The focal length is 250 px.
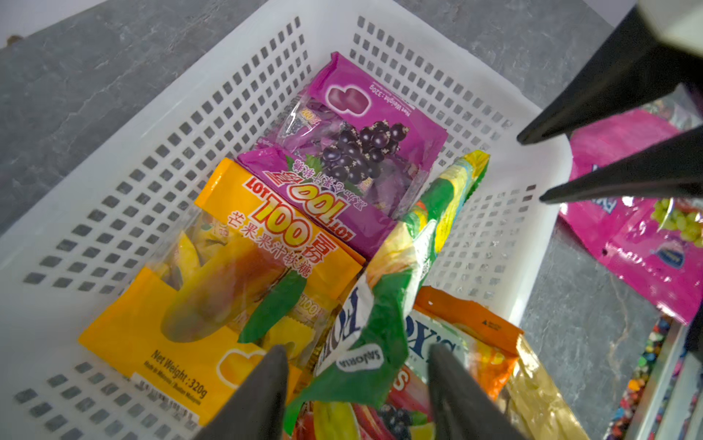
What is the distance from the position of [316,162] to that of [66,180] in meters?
0.149

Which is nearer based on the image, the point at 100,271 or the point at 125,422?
the point at 125,422

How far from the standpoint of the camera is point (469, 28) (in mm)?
372

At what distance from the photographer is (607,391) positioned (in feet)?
0.859

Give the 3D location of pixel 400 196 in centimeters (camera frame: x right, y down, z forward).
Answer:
(3.9, -1.5, 20.5)

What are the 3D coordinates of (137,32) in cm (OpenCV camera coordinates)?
(-25.4, -20.1, 28.7)

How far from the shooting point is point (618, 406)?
0.894 feet

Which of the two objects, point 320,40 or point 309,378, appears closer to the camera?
point 309,378

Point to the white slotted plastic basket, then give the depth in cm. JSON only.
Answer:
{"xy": [190, 125], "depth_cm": 17.7}

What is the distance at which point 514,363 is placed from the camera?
13.7 centimetres

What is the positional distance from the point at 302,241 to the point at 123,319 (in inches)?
4.70

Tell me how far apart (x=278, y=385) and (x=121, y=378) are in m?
0.143

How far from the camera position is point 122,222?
0.168 m

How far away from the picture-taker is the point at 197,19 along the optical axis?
0.999 feet

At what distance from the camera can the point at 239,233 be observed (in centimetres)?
17.7

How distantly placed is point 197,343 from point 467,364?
0.548ft

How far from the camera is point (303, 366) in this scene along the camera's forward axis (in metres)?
0.175
